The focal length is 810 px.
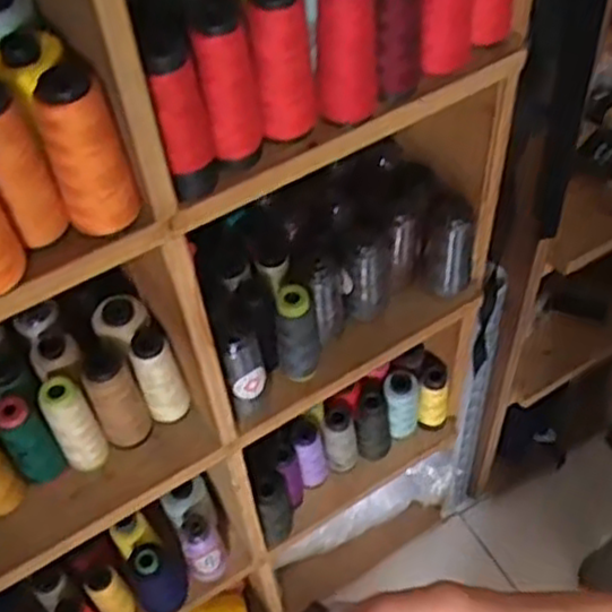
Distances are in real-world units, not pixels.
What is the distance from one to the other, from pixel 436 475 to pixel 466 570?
23.4 centimetres

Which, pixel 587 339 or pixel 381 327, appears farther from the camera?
pixel 587 339

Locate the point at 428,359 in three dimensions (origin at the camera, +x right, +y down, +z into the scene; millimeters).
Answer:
(165, 72, 1095)

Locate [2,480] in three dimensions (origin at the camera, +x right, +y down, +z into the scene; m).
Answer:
(-0.270, 0.155, 0.723)

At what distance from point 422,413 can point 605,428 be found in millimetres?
579

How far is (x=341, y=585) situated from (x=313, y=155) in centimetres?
90.6

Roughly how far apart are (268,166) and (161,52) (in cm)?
12.9

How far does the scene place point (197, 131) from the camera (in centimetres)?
52.0

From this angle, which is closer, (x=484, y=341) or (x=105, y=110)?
(x=105, y=110)

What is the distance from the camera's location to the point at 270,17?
0.503m

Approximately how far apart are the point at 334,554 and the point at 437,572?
17.8cm

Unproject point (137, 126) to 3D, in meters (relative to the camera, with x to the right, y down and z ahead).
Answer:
(-0.102, -0.109, 0.487)

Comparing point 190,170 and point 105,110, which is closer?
point 105,110

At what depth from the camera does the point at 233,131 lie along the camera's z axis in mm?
546

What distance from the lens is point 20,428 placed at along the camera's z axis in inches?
27.85

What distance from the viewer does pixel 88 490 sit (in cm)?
78.2

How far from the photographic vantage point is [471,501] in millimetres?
1391

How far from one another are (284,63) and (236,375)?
1.050 feet

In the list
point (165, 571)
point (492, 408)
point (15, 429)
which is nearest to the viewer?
point (15, 429)

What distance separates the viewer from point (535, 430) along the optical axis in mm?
1410

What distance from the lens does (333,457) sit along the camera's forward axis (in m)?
1.076

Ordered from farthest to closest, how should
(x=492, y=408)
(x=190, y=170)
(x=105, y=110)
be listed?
(x=492, y=408) → (x=190, y=170) → (x=105, y=110)

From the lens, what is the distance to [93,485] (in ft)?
2.571
